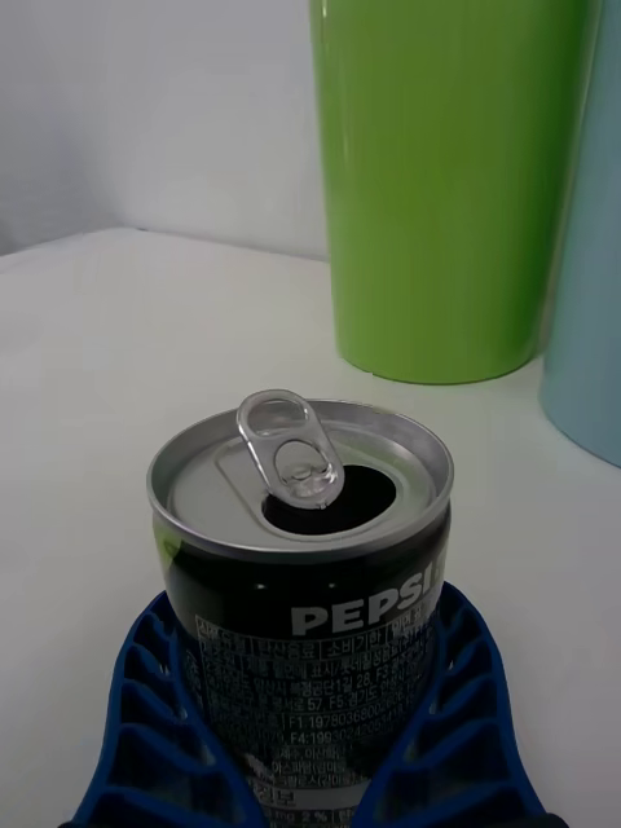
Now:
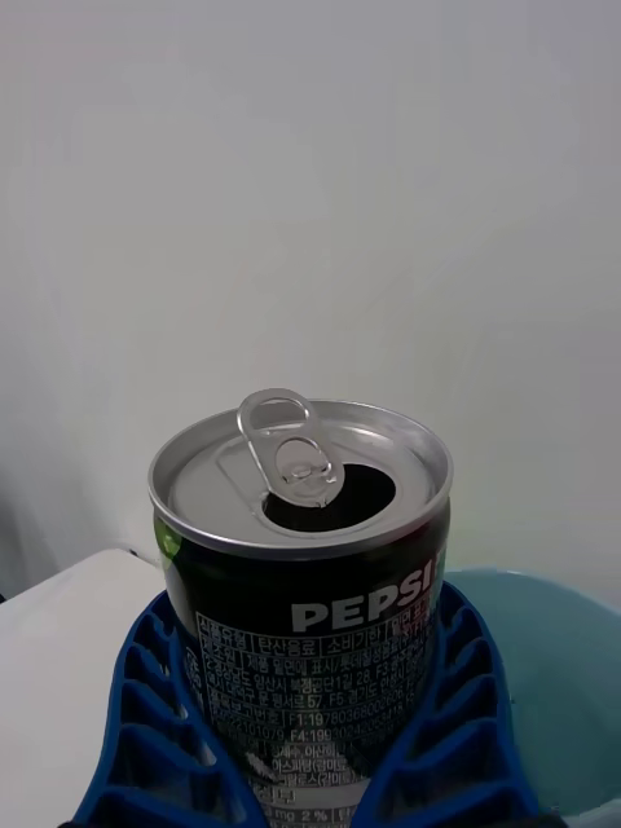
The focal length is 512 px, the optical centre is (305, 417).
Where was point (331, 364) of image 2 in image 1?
out of view
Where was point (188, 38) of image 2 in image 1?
out of view
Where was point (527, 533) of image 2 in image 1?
out of view
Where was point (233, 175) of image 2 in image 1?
out of view
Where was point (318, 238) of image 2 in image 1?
out of view
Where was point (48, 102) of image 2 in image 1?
out of view
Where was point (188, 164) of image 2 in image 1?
out of view
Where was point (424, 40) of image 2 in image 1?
out of view
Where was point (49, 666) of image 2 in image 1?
[66, 289]
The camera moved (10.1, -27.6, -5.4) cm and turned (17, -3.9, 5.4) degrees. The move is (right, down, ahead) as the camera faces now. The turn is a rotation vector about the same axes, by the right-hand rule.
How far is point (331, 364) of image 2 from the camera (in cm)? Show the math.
Same point in image 1: out of view, so can't triangulate
Depth ≈ 42.0 cm
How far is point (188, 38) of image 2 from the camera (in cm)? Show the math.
Same point in image 1: out of view, so can't triangulate
Depth ≈ 42.1 cm
